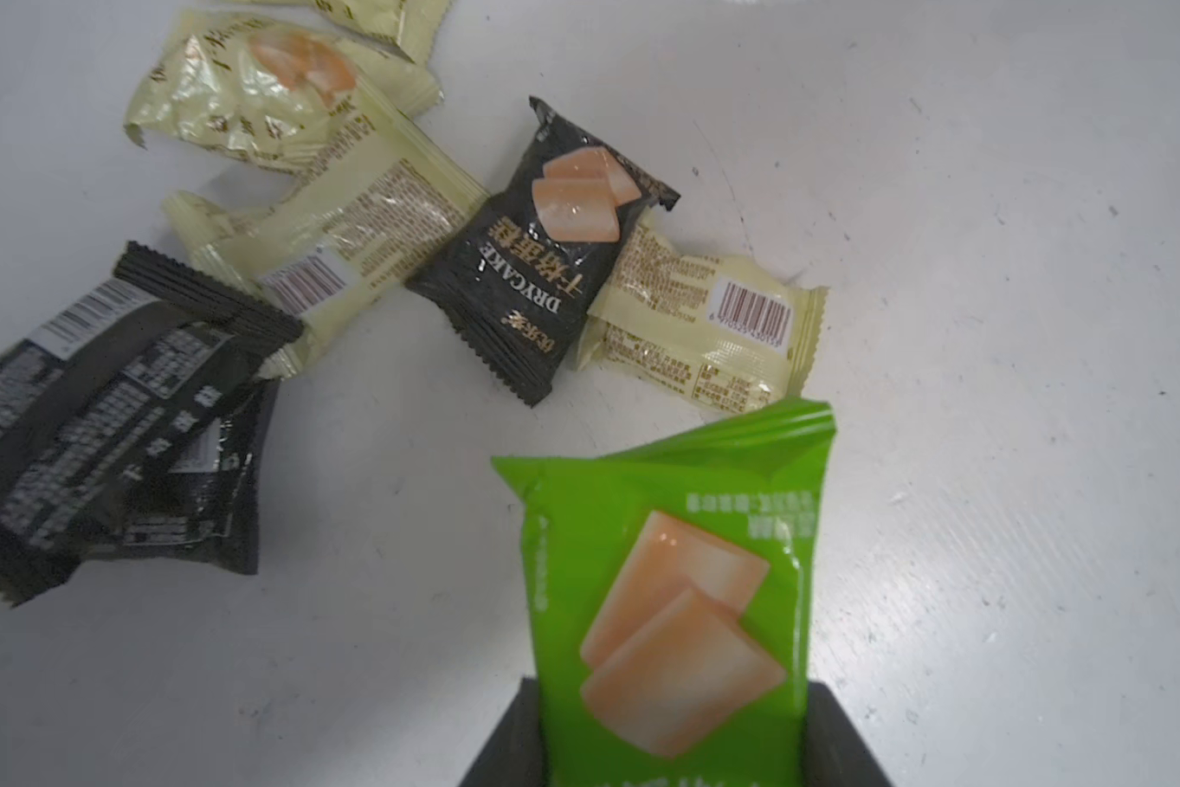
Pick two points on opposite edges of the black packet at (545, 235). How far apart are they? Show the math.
True span ≈ 7.6 cm
Opposite edges: (471, 347), (607, 144)
Span in the image = √((607 - 471)² + (347 - 144)²) = 244 px
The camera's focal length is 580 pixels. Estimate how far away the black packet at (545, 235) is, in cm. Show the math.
Depth = focal length × true span / span in the image = 580 × 7.6 / 244 = 18.1 cm
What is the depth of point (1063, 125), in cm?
22.8
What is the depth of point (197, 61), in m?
0.189
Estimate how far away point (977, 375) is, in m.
0.211
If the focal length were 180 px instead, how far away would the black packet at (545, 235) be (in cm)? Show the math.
Depth = focal length × true span / span in the image = 180 × 7.6 / 244 = 5.6 cm
